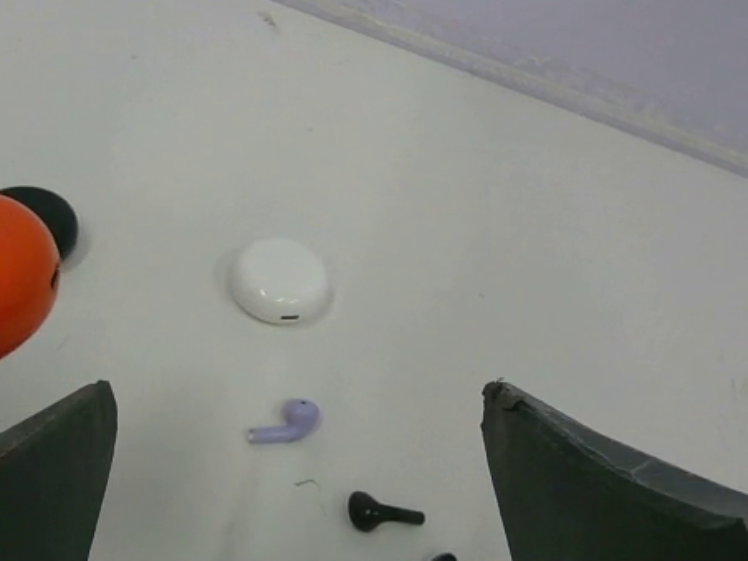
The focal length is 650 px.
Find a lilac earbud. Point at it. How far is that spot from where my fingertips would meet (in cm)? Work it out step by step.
Where the fingertips would meet: pixel (298, 394), depth ≈ 14.9 cm
Lilac earbud: pixel (285, 421), depth ≈ 28.1 cm
Forward = object depth − fingertip depth = 28.1 − 14.9 = 13.2 cm
Right of the fingertips ≈ -0.7 cm
Down from the fingertips ≈ 2.6 cm
Total distance = √(forward² + right² + down²) = √(13.2² + (-0.7)² + 2.6²) = 13.5 cm
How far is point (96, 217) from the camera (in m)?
0.33
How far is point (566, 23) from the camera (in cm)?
48.7
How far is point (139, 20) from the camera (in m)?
0.47
